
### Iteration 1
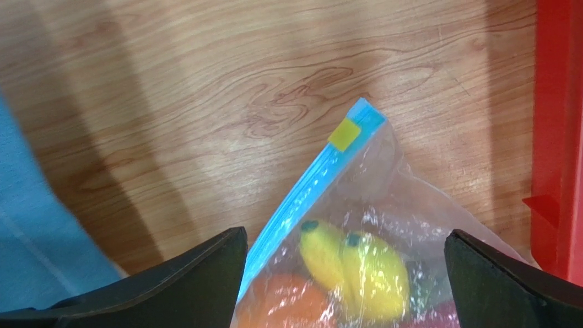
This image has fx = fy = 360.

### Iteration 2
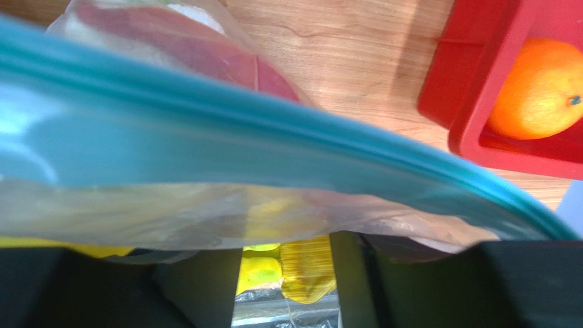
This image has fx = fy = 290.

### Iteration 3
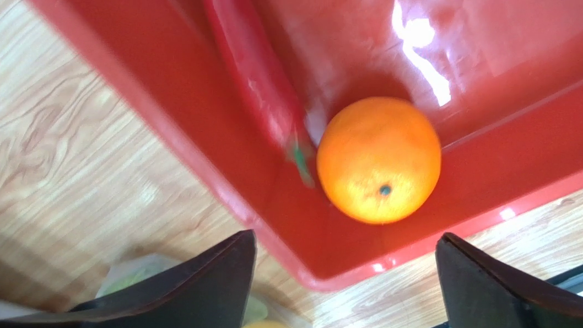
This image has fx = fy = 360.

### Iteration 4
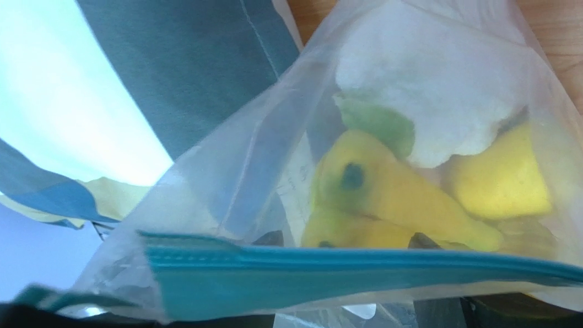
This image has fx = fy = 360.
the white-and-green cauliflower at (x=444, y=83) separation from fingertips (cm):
11.9
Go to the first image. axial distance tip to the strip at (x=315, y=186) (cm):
3.4
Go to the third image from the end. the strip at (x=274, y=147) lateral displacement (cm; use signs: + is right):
-0.3
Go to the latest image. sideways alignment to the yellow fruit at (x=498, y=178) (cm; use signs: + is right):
9.0
